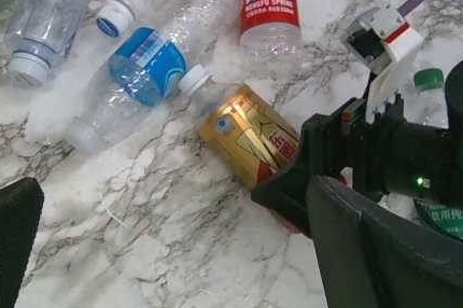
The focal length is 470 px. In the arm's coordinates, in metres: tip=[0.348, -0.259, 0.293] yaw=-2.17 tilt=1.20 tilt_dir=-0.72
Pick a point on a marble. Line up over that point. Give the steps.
Marble: at (170, 294)
Going straight down, the gripper lands at: (84, 242)
Offset right in the image ≈ 0.079 m
Offset up in the image ≈ -0.043 m
Image right, in the arm's axes = (cos(yaw), sin(yaw)) = (cos(-2.17), sin(-2.17)) = (-0.564, -0.826)
Image up, in the arm's axes = (-sin(yaw), cos(yaw)) = (0.826, -0.564)
Move = offset right * image right + offset up * image up = 0.079 * (-0.564, -0.826) + (-0.043) * (0.826, -0.564) = (-0.080, -0.041) m
Goal = tip + move = (0.348, -0.259) + (-0.080, -0.041) = (0.268, -0.300) m
Length of the move = sqrt((-0.080)^2 + (-0.041)^2) = 0.090 m
Lined up before the move (within 0.02 m)? 0.090 >= 0.02, so no
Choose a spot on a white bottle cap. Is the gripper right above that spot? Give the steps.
White bottle cap: at (113, 15)
Going straight down, the gripper lands at: (84, 242)
Offset right in the image ≈ 0.008 m
Offset up in the image ≈ 0.197 m
Image right, in the arm's axes = (cos(yaw), sin(yaw)) = (cos(-2.17), sin(-2.17)) = (-0.564, -0.826)
Image up, in the arm's axes = (-sin(yaw), cos(yaw)) = (0.826, -0.564)
Move = offset right * image right + offset up * image up = 0.008 * (-0.564, -0.826) + 0.197 * (0.826, -0.564) = (0.158, -0.118) m
Goal = tip + move = (0.348, -0.259) + (0.158, -0.118) = (0.506, -0.377) m
Length of the move = sqrt(0.158^2 + (-0.118)^2) = 0.197 m
Lined up (within 0.02 m)? 0.197 >= 0.02, so no
